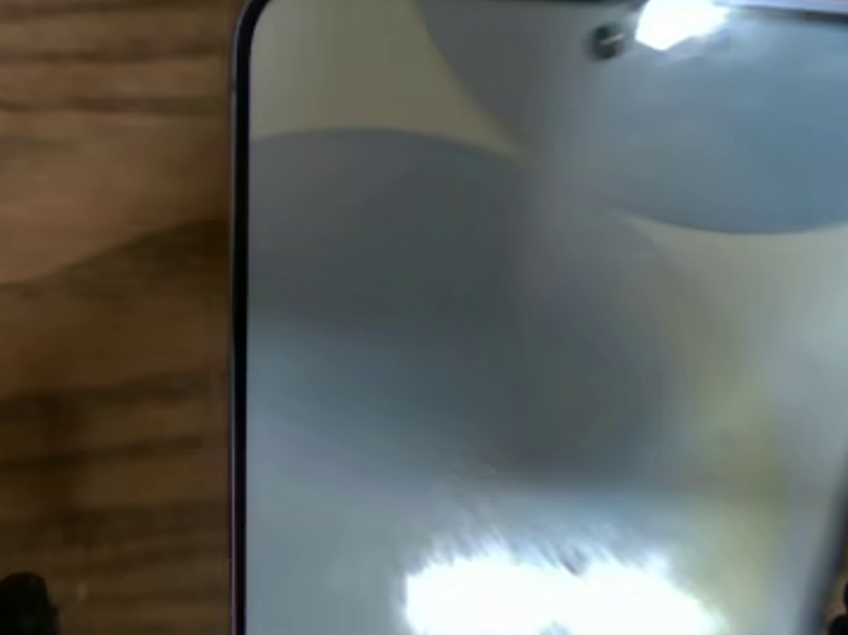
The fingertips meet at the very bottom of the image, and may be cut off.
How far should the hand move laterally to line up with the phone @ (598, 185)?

Probably 19 mm right.

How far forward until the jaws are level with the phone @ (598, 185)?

About 12 mm, forward only.

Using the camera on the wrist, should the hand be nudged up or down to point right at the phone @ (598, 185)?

Go up.

